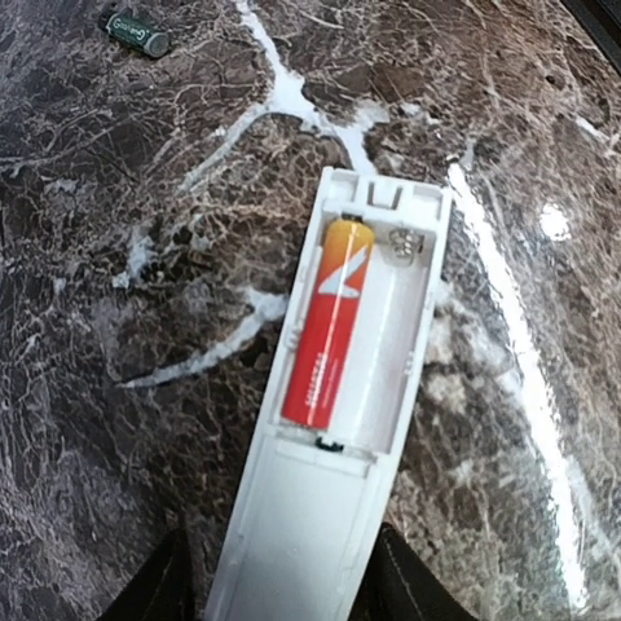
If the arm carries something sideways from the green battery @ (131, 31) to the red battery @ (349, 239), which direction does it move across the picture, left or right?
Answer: Right.
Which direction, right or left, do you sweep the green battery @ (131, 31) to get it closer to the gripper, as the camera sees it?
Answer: Right.
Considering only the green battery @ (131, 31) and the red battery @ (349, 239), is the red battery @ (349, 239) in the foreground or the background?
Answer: The foreground.
